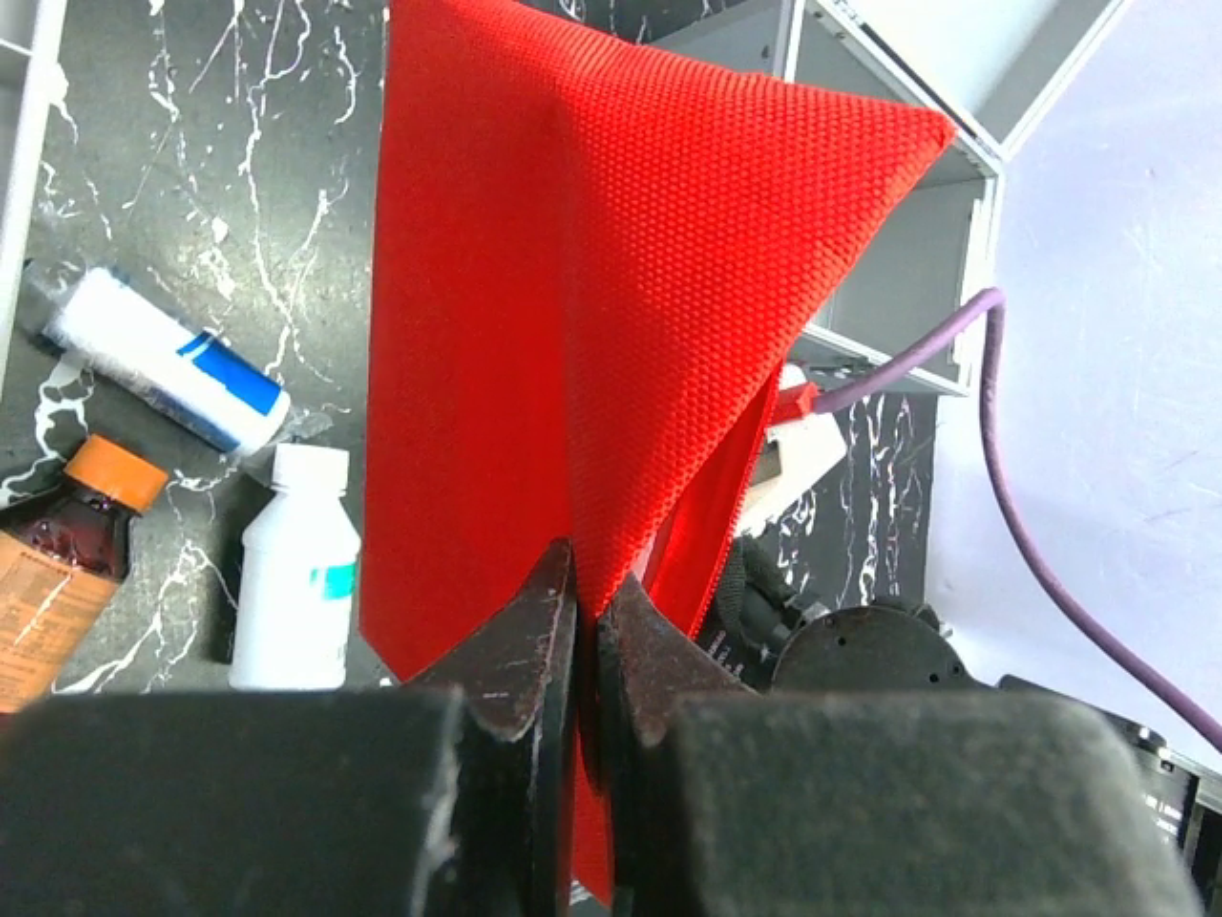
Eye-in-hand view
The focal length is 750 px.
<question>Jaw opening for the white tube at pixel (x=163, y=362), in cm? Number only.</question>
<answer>3.1</answer>
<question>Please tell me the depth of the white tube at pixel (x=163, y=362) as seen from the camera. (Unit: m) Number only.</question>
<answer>0.262</answer>
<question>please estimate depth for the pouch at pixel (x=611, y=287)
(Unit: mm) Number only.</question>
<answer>108</answer>
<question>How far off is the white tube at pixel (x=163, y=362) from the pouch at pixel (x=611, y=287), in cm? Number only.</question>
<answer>22.0</answer>
